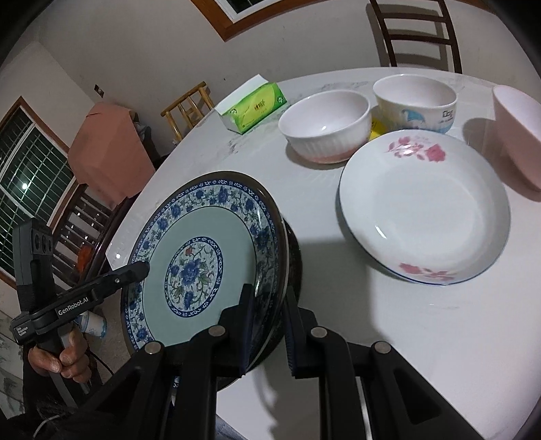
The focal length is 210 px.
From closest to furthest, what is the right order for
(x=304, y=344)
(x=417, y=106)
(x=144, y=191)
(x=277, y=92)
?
(x=304, y=344)
(x=417, y=106)
(x=277, y=92)
(x=144, y=191)

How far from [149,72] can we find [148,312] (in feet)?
6.400

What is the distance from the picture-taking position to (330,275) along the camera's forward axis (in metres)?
0.173

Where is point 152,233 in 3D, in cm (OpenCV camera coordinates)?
(-13.6, 1.4, 21.4)

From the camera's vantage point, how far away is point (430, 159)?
0.175 meters

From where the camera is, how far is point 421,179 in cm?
17.6

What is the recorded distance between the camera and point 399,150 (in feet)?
0.637

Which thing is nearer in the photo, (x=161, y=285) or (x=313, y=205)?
(x=161, y=285)

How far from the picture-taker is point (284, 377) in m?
0.136

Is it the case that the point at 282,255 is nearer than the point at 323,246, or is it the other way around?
the point at 282,255

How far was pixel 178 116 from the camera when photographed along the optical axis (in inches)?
59.28

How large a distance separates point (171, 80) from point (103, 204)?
191.6cm

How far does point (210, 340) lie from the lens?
0.069m

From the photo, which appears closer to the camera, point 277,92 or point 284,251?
point 284,251

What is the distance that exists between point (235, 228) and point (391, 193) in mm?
156

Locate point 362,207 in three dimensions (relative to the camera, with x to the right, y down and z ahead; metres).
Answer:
(0.085, -0.013, 0.182)

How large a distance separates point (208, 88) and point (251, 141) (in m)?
1.285

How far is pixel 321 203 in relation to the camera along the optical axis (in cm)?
22.4

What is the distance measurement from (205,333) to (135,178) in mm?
2317

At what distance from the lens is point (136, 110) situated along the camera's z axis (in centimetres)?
174.4

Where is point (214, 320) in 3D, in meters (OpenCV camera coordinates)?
(-0.041, 0.073, 0.138)

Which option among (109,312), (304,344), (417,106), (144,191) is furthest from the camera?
(109,312)
